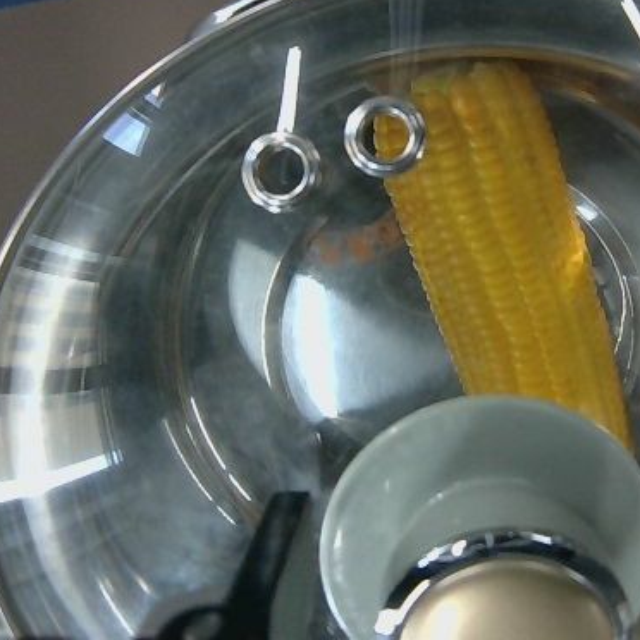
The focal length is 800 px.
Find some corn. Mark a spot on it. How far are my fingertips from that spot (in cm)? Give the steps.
Where the fingertips would meet: at (494, 520), depth ≈ 16.0 cm
Corn: at (506, 260), depth ≈ 22.1 cm
Ahead = object depth - fingertip depth = 22.1 - 16.0 = 6.1 cm
Right of the fingertips ≈ 0.8 cm
Down from the fingertips ≈ -4.9 cm
Distance = √(ahead² + right² + down²) = √(6.1² + 0.8² + (-4.9)²) = 7.9 cm
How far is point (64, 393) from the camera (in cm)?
20.0
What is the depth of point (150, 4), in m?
0.289
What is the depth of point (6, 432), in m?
0.188
